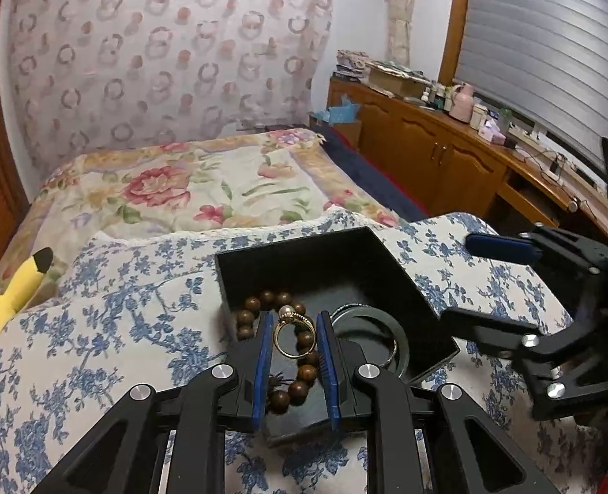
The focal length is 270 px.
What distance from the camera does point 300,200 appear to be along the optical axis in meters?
0.856

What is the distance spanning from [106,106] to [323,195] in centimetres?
157.9

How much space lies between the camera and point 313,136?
127.1 centimetres

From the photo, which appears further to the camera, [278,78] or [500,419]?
[278,78]

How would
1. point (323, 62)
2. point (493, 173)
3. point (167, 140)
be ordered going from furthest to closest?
point (323, 62)
point (167, 140)
point (493, 173)

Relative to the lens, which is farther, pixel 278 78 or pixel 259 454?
pixel 278 78

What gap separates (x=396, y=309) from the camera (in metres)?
0.202

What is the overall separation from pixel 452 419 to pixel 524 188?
141.7 centimetres

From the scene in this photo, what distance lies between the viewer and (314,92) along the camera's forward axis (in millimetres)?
1923

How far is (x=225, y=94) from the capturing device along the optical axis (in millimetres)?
1630

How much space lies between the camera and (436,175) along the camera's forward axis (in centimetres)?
133.5

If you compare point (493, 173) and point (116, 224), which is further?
point (493, 173)

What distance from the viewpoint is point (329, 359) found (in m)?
0.088

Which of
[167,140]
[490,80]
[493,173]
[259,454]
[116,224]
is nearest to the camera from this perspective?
[259,454]

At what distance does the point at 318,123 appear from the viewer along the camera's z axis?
174.3 centimetres

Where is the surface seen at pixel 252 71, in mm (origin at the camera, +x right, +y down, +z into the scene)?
(-352, -1230, 1592)

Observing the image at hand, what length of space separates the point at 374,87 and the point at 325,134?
65.5cm

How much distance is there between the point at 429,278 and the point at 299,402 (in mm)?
188

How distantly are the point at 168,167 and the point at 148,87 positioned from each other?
0.950 meters

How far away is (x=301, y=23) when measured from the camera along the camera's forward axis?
1.439 meters

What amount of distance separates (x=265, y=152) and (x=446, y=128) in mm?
947

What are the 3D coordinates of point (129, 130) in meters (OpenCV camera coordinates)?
(-1.172, -0.802, 1.442)

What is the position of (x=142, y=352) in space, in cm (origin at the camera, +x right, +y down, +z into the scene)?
(-12.5, 8.1, 17.2)
